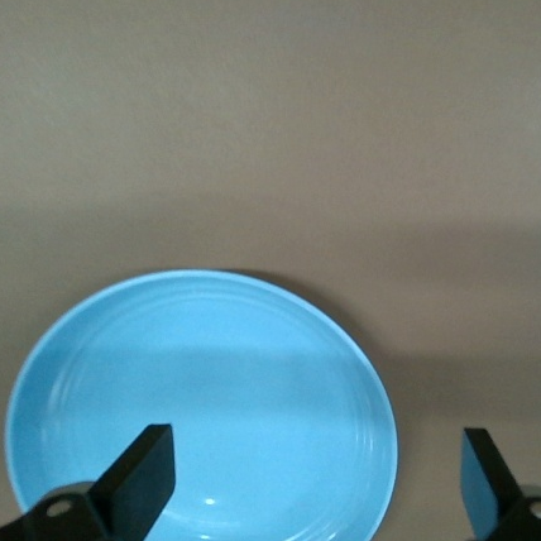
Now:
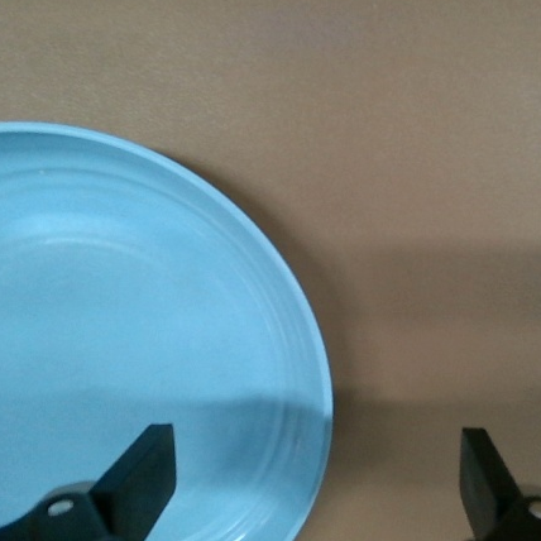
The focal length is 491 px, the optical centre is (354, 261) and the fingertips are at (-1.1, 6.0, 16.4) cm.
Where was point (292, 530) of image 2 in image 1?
[375, 525]
